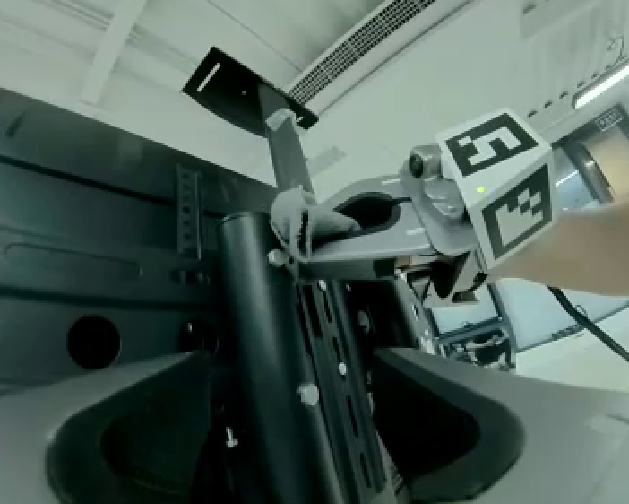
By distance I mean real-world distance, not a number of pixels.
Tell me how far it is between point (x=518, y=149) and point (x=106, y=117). ~198.9 cm.
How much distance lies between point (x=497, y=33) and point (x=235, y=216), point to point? ~191.1 cm.
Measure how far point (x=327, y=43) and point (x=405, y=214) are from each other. ~164.2 cm.
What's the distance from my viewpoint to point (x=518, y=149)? ~14.1 cm.
